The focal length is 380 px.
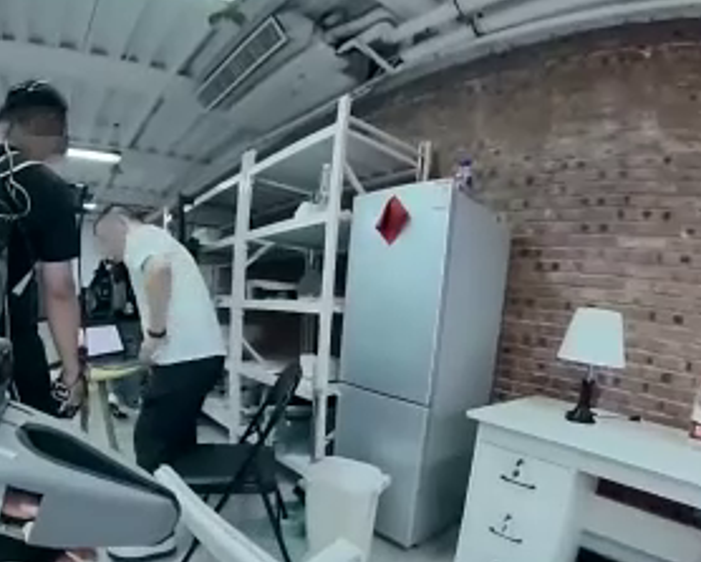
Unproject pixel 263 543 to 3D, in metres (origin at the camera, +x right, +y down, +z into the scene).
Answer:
(-0.385, 1.041, 1.284)

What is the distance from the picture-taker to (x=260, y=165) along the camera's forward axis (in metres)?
2.358

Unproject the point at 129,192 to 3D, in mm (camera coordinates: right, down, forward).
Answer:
(-3288, -1462, 5578)

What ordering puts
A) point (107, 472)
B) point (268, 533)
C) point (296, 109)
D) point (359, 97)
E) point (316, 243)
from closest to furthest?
1. point (107, 472)
2. point (268, 533)
3. point (316, 243)
4. point (359, 97)
5. point (296, 109)

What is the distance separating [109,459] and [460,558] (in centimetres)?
126.6

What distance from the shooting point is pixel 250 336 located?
2.723 meters

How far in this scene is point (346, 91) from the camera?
8.857ft

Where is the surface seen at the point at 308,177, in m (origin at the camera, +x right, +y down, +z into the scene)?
(-0.253, -0.634, 2.398)

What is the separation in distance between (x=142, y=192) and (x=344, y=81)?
430.9 cm

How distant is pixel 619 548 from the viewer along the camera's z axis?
106.5 centimetres

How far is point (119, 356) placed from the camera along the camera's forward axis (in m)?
1.680

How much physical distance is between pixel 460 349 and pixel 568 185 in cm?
92.1

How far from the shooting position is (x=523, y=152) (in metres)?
1.812

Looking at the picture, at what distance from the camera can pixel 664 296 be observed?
1.236m

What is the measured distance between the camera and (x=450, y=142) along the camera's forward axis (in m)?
2.152

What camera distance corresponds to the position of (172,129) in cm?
405.0

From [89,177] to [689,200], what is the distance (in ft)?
21.125

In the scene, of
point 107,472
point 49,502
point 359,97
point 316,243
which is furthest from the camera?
point 359,97

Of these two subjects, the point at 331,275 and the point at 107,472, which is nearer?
the point at 107,472

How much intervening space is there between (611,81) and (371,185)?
1.373 meters

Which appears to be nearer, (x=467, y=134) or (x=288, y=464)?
(x=288, y=464)

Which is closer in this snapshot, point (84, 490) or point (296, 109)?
point (84, 490)

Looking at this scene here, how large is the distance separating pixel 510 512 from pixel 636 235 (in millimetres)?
1221
